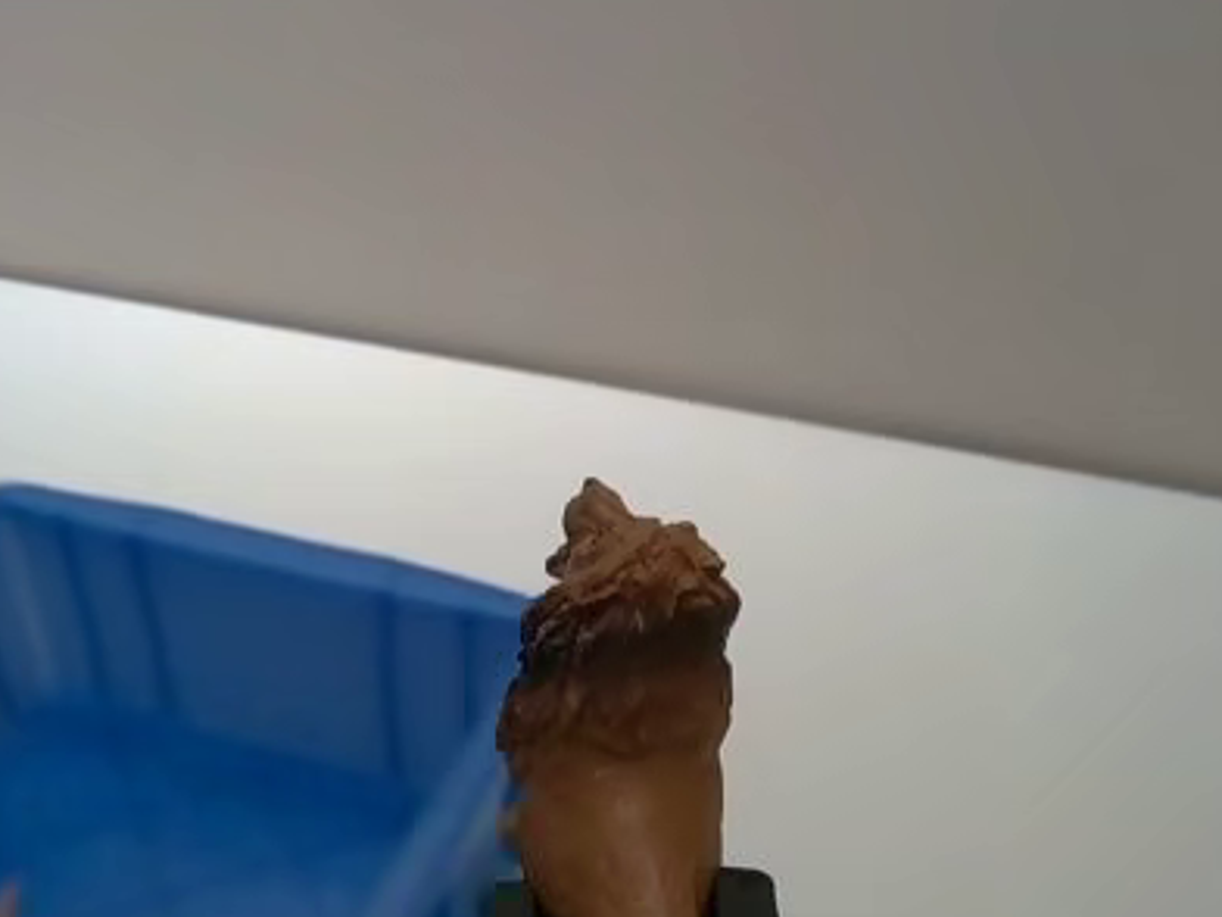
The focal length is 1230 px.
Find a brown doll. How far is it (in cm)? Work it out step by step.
Pixel: (612, 725)
Endpoints: (512, 820), (718, 826)
Apparent size = sqrt((718 - 512)^2 + (826 - 820)^2) = 206 px
True size ≈ 2.8 cm
Depth = focal length * true size / apparent size = 1230 * 2.8 / 206 = 16.7 cm
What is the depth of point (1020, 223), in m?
0.473
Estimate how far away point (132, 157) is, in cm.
57.5
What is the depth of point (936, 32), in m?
0.444
